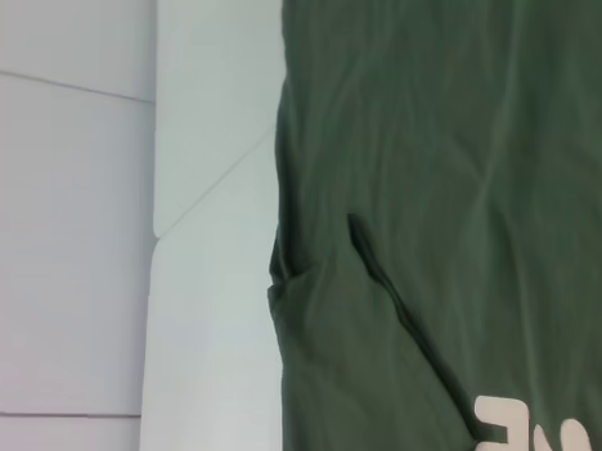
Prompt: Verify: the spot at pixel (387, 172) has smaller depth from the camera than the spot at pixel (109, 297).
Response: yes

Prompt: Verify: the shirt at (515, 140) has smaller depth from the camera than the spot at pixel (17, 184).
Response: yes

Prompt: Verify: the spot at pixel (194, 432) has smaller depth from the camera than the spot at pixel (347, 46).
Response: no

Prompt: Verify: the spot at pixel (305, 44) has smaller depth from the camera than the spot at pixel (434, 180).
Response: no

